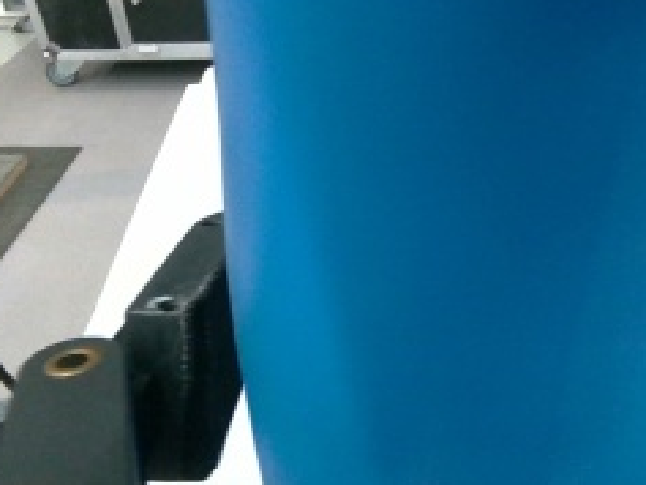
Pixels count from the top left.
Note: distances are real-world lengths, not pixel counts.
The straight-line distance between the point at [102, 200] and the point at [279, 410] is 1543 millimetres.
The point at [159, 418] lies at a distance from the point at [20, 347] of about 1206 millimetres.
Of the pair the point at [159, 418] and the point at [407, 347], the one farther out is the point at [159, 418].
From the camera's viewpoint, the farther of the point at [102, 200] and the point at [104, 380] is the point at [102, 200].
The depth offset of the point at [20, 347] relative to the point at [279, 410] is 1081 millimetres.
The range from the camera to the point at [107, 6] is 1809 millimetres.
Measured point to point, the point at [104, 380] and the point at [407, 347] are 39 millimetres apart.
